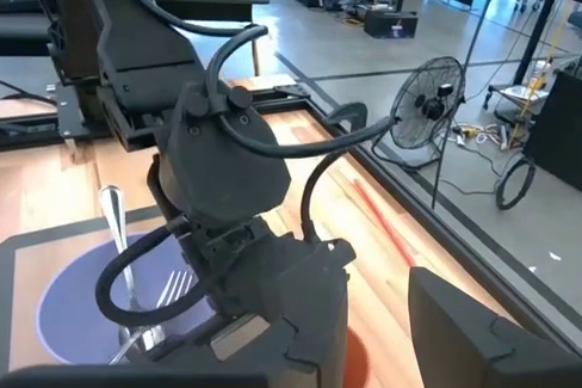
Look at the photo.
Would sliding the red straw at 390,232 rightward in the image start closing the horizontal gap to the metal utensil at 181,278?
no
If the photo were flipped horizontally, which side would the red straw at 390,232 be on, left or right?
left
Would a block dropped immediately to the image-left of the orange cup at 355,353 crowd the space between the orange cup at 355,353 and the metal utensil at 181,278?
yes
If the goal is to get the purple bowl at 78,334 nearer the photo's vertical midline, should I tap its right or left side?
left
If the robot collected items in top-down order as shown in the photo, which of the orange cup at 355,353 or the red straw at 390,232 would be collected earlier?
the red straw
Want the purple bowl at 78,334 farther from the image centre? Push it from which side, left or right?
right
